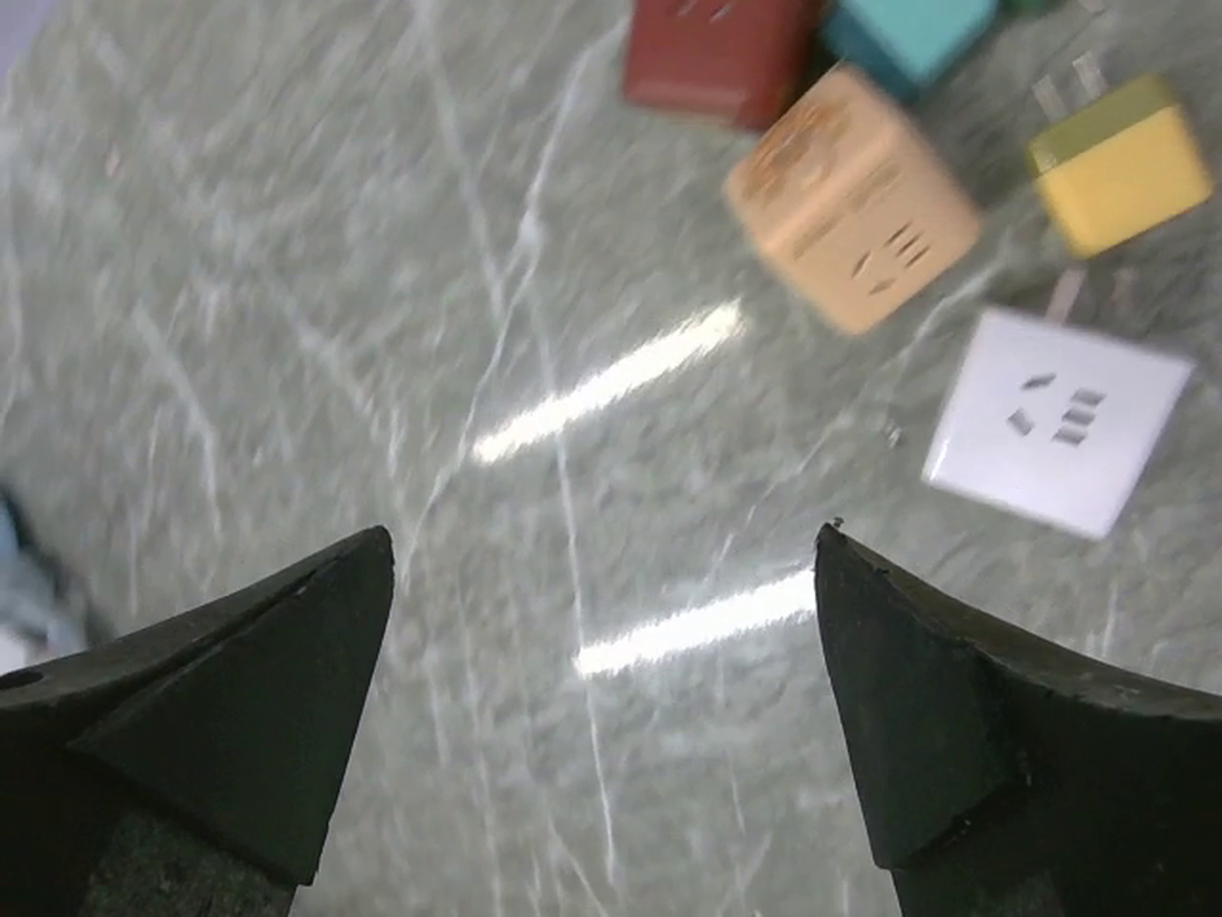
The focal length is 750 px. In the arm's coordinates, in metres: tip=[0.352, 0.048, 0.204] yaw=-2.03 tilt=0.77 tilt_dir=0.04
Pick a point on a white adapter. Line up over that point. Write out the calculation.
White adapter: at (1054, 415)
Where the gripper would land: (806, 408)
Gap right in the image ≈ 0.089 m
Gap up in the image ≈ 0.013 m
Image right, in the arm's axes = (cos(yaw), sin(yaw)) = (cos(-2.03), sin(-2.03)) = (-0.443, -0.896)
Image up, in the arm's axes = (-sin(yaw), cos(yaw)) = (0.896, -0.443)
Move = gap right × image right + gap up × image up = 0.089 × (-0.443, -0.896) + 0.013 × (0.896, -0.443) = (-0.028, -0.086) m
New position = tip + move = (0.352, 0.048) + (-0.028, -0.086) = (0.324, -0.038) m
Length of the move = √((-0.028)² + (-0.086)²) = 0.090 m
Lined up to begin with (within 0.02 m)? 0.090 ≥ 0.02, so no
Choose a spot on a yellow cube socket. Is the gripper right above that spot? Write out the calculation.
Yellow cube socket: at (1117, 170)
Where the gripper would land: (806, 408)
Gap right in the image ≈ 0.101 m
Gap up in the image ≈ 0.087 m
Image right, in the arm's axes = (cos(yaw), sin(yaw)) = (cos(-2.03), sin(-2.03)) = (-0.443, -0.896)
Image up, in the arm's axes = (-sin(yaw), cos(yaw)) = (0.896, -0.443)
Move = gap right × image right + gap up × image up = 0.101 × (-0.443, -0.896) + 0.087 × (0.896, -0.443) = (0.033, -0.129) m
New position = tip + move = (0.352, 0.048) + (0.033, -0.129) = (0.385, -0.081) m
Length of the move = √(0.033² + (-0.129)²) = 0.133 m
Lined up (within 0.02 m)? 0.133 ≥ 0.02, so no
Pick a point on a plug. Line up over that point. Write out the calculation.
Plug: at (846, 201)
Where the gripper would land: (806, 408)
Gap right in the image ≈ 0.025 m
Gap up in the image ≈ 0.076 m
Image right, in the arm's axes = (cos(yaw), sin(yaw)) = (cos(-2.03), sin(-2.03)) = (-0.443, -0.896)
Image up, in the arm's axes = (-sin(yaw), cos(yaw)) = (0.896, -0.443)
Move = gap right × image right + gap up × image up = 0.025 × (-0.443, -0.896) + 0.076 × (0.896, -0.443) = (0.057, -0.056) m
New position = tip + move = (0.352, 0.048) + (0.057, -0.056) = (0.409, -0.008) m
Length of the move = √(0.057² + (-0.056)²) = 0.080 m
Lined up to begin with (within 0.02 m)? 0.080 ≥ 0.02, so no
